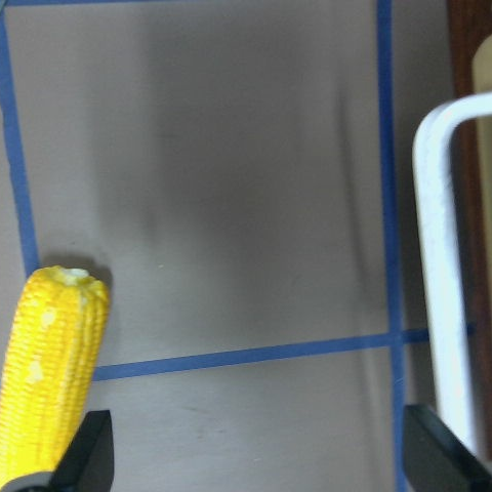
> What would it take, sideways and vertically, for the arm to point at the white bar handle (cm)? Reply in plain English.
To line the gripper up with the white bar handle, it should move 6.5 cm right and 8.6 cm up.
> find the forward offset of the white bar handle from the fingertips along the approach axis
I need it in cm. Reply in plain English.
Along the gripper's pointing direction, the white bar handle lies ahead of the fingertips by 2.1 cm.
